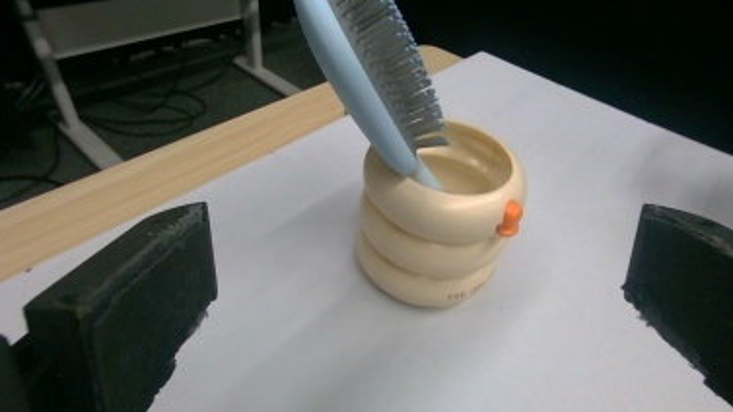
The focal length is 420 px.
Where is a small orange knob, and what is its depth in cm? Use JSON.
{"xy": [512, 214], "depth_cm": 23.7}
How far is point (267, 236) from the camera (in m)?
0.323
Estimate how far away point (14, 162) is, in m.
1.279
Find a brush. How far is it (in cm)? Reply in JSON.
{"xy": [356, 30], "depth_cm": 17.6}
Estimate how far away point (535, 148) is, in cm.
46.3
